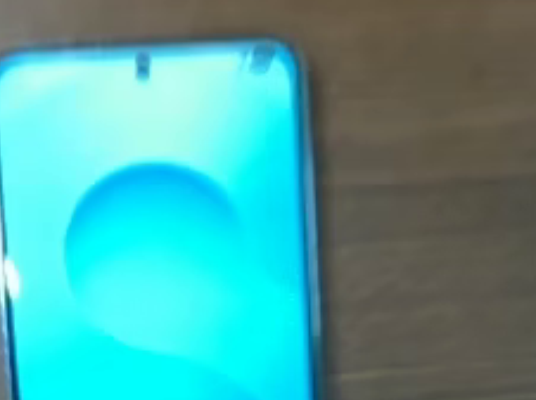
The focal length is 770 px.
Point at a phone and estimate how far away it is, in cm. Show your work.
Location: (148, 133)
Edge pixels: (7, 368), (319, 352)
Size in the image = sqrt((319 - 7)**2 + (368 - 352)**2) = 312 px
True size ~ 7.1 cm
Distance from the camera = focal length * true size / size in the image = 770 * 7.1 / 312 = 17.5 cm
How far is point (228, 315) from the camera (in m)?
0.176
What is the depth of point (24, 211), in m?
0.172
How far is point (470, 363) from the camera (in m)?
0.188
